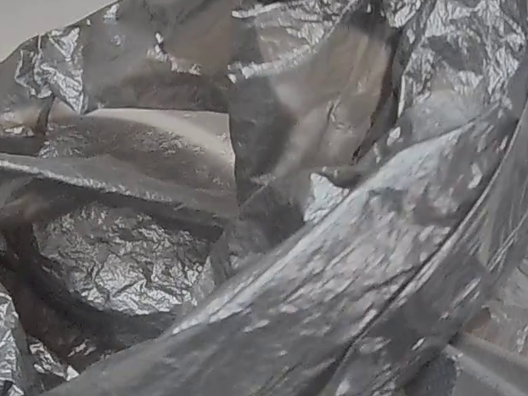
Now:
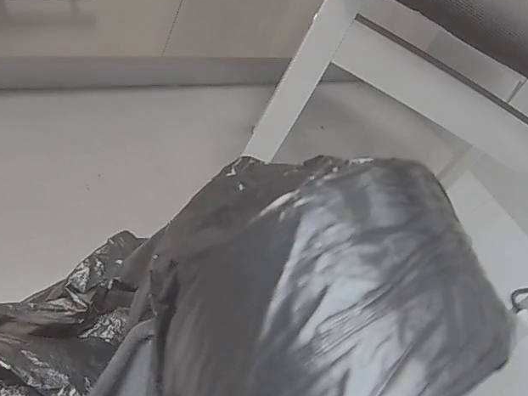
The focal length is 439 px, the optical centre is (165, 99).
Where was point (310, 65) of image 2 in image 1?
out of view
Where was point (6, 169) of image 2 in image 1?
out of view
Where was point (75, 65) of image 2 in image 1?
out of view
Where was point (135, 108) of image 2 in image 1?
out of view
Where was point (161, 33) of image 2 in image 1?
out of view
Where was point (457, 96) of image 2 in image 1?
out of view
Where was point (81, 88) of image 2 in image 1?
out of view
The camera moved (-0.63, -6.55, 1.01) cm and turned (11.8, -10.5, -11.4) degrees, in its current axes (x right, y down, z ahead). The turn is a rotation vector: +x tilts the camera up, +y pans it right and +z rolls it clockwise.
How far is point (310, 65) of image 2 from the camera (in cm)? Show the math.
Match in image 1: out of view, so can't triangulate
Depth by eye: about 33.7 cm
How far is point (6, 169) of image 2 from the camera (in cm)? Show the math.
Match in image 1: out of view, so can't triangulate
Depth by eye: about 57.6 cm
